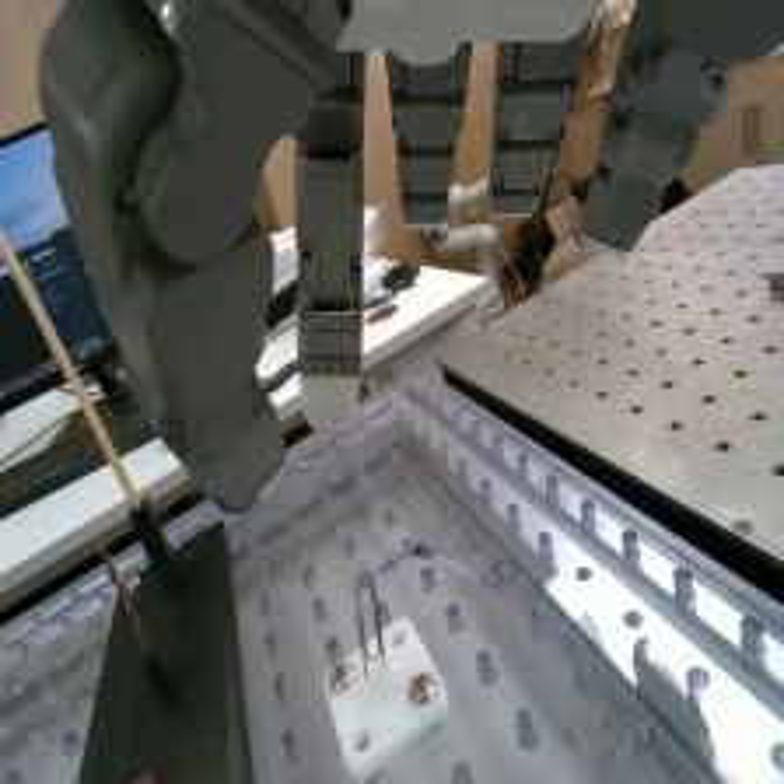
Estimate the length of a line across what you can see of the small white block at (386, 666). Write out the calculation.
Real size ≈ 4.1 cm
Opposite edges: (326, 697), (426, 647)
Size in the image = √((426 - 326)² + (697 - 647)²) = 112 px
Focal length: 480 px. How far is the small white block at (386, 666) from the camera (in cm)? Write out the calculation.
Depth = focal length × real size / size in the image = 480 × 4.1 / 112 = 17.6 cm
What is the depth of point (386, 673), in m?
0.182
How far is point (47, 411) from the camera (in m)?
1.073
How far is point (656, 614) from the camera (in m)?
0.172
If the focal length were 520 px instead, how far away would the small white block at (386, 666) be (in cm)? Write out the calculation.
Depth = focal length × real size / size in the image = 520 × 4.1 / 112 = 19.0 cm
